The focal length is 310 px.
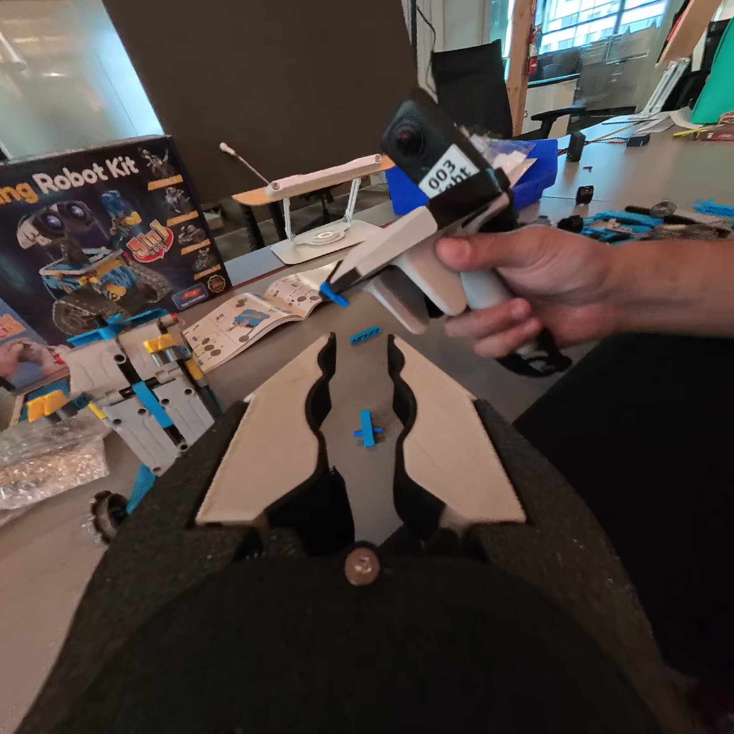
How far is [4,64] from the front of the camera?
94.05 inches

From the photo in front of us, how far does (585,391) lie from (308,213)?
368.7 centimetres

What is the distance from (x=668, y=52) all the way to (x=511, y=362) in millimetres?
1594

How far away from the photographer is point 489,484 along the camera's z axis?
0.069 metres

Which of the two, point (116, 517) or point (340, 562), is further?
point (116, 517)

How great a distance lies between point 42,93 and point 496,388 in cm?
425.6

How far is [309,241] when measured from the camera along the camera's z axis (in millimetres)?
673

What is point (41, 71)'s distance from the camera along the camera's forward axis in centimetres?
249.2

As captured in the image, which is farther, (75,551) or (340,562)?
(75,551)

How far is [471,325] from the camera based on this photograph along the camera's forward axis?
212 millimetres

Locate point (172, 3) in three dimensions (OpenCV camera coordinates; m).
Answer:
(-0.265, -0.495, 0.419)

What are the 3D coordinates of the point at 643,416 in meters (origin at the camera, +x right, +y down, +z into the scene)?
(0.186, 0.033, 0.207)

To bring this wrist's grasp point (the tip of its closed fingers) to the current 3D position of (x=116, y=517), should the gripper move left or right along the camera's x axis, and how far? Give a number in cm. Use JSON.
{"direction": "left", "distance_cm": 17.5}

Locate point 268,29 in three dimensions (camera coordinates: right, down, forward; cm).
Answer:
(-14.7, -50.6, 46.1)

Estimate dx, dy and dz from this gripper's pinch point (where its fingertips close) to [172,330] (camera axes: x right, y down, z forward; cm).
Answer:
(-14.4, -1.3, 7.6)

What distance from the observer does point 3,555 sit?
0.746 feet

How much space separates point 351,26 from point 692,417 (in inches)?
27.46

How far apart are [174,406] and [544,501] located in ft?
0.788

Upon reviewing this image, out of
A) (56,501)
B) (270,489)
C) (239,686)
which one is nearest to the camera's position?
(239,686)

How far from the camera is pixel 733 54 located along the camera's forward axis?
2.806 ft

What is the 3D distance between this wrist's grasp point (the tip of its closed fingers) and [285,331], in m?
0.282

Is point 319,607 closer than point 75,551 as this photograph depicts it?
Yes

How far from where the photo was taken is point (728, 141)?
771 millimetres

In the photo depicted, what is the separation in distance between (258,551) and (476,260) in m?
0.168

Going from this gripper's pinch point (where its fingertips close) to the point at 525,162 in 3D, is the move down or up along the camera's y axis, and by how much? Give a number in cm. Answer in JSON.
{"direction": "up", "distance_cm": 39.2}

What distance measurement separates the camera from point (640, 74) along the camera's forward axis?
4211 mm

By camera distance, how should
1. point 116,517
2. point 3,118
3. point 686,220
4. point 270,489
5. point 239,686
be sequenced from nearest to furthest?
point 239,686 → point 270,489 → point 116,517 → point 686,220 → point 3,118
